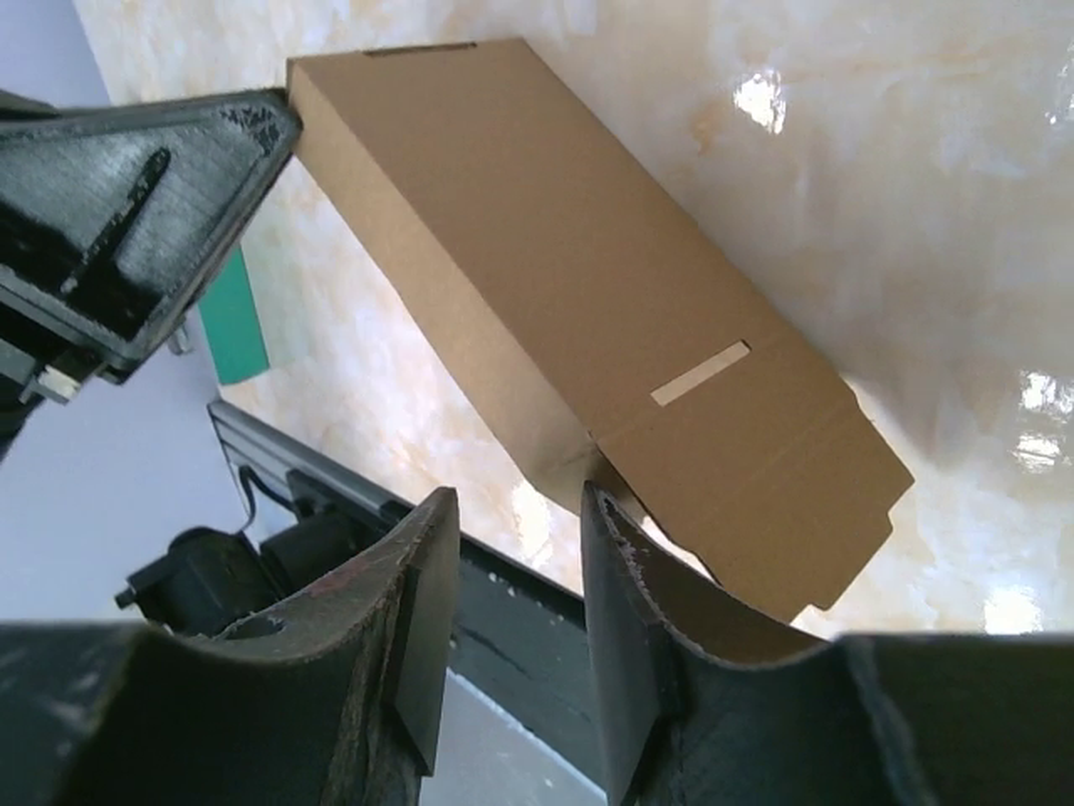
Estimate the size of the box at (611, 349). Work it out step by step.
True span ≈ 18.5 cm
Edge pixels: (334, 56), (840, 592)
Apparent span = √((840 - 334)² + (592 - 56)²) = 737 px
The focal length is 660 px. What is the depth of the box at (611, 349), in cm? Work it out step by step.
Distance from the camera = focal length × true span / apparent span = 660 × 18.5 / 737 = 16.6 cm
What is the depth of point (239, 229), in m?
0.197
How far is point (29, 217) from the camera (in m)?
0.175
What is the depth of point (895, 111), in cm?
14.8
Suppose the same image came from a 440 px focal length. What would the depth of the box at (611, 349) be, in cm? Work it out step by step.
Distance from the camera = focal length × true span / apparent span = 440 × 18.5 / 737 = 11.0 cm
